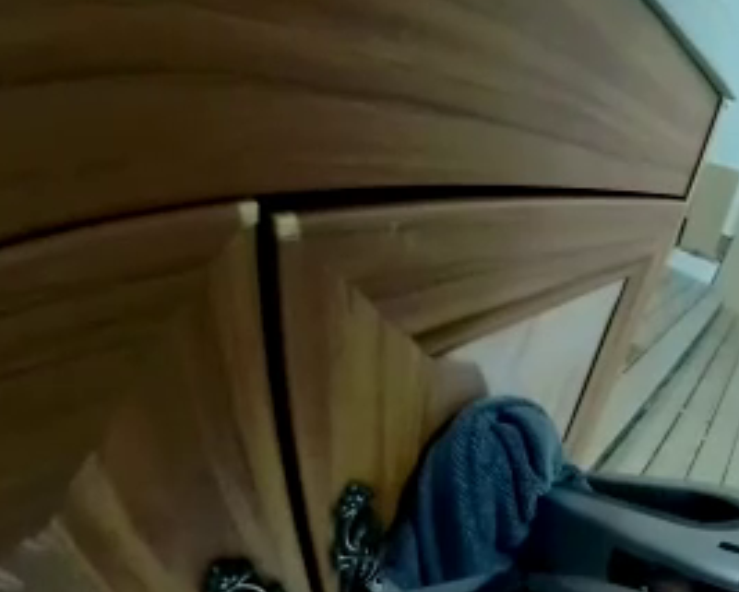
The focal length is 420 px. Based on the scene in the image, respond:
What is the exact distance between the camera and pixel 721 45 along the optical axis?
0.15 metres

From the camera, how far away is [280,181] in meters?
0.07

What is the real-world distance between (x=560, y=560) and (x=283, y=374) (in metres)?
0.12

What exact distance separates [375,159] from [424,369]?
0.07 metres

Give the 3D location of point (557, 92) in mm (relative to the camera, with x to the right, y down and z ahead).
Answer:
(49, -60, 106)

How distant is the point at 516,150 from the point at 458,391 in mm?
88

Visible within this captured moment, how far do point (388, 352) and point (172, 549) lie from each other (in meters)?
0.07

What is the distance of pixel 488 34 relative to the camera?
0.08 m

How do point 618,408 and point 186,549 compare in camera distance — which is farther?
point 618,408

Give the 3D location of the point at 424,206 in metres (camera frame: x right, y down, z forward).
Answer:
(0.012, -0.021, 0.095)

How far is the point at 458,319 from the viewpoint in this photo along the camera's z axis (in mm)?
124

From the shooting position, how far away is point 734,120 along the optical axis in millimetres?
1496

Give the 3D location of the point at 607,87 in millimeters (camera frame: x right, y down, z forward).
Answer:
(74, -74, 119)

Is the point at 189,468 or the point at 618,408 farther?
the point at 618,408

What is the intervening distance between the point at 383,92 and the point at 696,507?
177 millimetres

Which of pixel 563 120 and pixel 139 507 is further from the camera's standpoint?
pixel 563 120

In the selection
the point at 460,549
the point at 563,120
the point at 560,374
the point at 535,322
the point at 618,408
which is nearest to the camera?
the point at 563,120

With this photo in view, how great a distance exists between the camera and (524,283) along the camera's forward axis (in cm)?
13.9

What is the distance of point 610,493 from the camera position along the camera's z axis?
14.5 cm

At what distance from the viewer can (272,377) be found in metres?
0.09

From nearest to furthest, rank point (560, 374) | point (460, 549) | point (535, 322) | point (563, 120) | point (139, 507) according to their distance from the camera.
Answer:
point (139, 507) → point (563, 120) → point (460, 549) → point (535, 322) → point (560, 374)

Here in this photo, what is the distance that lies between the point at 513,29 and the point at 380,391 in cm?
9.6

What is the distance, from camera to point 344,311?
3.68 inches
